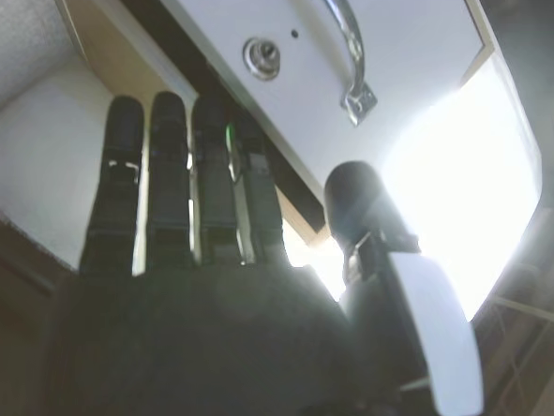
Input: How far does point (404, 40) lie from the point of view of this shot?
Output: Depth: 10.4 inches.
Input: Would you say point (92, 52) is behind point (516, 162), depth-wise, from the camera's view? Reply YES or NO.
Output: NO
Input: Do you think point (505, 319) or point (49, 126) is closer to the camera?
Output: It looks like point (49, 126) is nearer.
Input: How far are point (505, 319) and point (404, 40) from each other?
Output: About 98.5 inches apart.
Input: What's the distance from my viewpoint to point (541, 80)?
Output: Somewhere near 24.2 inches.
